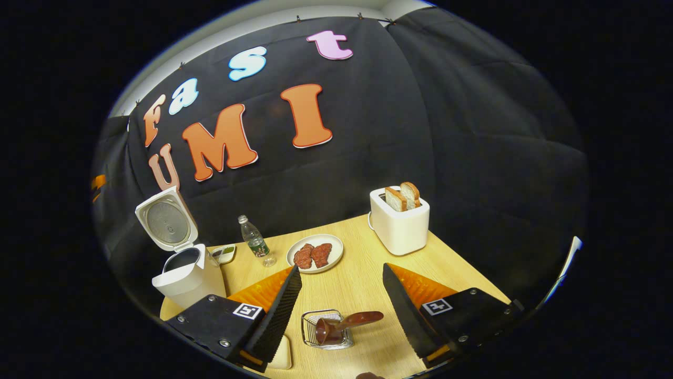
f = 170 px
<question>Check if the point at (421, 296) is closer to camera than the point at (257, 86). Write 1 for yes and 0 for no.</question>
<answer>1</answer>
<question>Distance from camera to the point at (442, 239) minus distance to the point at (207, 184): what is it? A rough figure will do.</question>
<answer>The gap is 16 centimetres.</answer>
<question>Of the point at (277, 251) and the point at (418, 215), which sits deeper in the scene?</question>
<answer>Farther: the point at (277, 251)</answer>
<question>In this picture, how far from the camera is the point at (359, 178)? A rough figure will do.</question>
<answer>74 centimetres from the camera.</answer>
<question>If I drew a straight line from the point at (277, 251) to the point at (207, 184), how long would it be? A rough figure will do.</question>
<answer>I'd say 48 centimetres.</answer>
